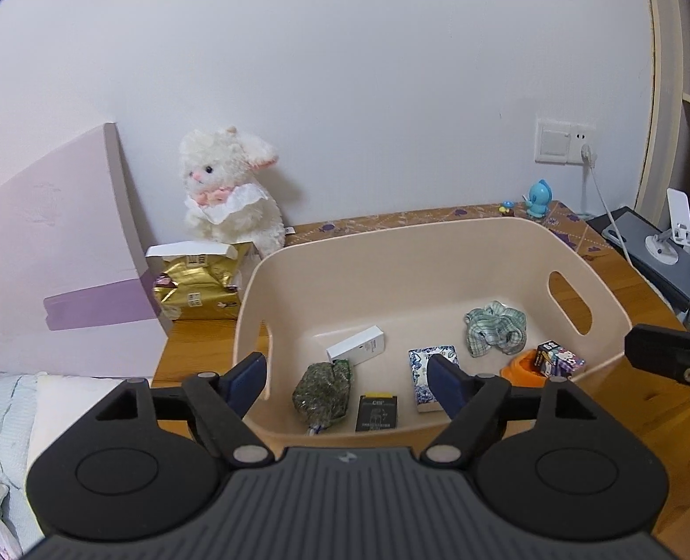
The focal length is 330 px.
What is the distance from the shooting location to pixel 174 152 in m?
0.49

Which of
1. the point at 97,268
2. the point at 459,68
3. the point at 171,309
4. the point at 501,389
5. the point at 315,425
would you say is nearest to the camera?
the point at 501,389

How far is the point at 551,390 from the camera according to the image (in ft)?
0.27

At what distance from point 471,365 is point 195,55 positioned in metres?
0.59

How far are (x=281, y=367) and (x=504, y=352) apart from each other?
226 mm

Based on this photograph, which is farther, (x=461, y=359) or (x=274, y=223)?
(x=274, y=223)

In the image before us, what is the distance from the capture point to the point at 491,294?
14.25 inches

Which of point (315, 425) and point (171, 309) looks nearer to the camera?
point (315, 425)

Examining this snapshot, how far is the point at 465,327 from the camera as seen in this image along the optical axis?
349mm

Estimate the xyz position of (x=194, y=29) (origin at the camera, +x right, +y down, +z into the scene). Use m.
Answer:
(-0.241, -0.398, 0.367)

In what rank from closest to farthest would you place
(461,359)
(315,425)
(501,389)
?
(501,389) < (315,425) < (461,359)

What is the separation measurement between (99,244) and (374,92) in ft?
1.82

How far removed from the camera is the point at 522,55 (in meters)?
0.42

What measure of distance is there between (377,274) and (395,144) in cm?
29.7

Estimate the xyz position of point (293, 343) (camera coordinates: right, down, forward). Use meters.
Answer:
(-0.055, 0.067, 0.345)

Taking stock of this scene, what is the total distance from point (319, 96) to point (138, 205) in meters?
0.40

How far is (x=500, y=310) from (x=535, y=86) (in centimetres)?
45.1

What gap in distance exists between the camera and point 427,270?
0.34m

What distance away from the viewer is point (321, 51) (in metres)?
0.42

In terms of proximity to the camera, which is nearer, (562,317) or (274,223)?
(562,317)

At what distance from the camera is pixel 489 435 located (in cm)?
7.0

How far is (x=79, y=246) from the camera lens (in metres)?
0.48

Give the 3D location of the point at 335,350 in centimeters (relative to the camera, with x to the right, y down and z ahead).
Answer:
(-0.9, 6.8, 31.1)
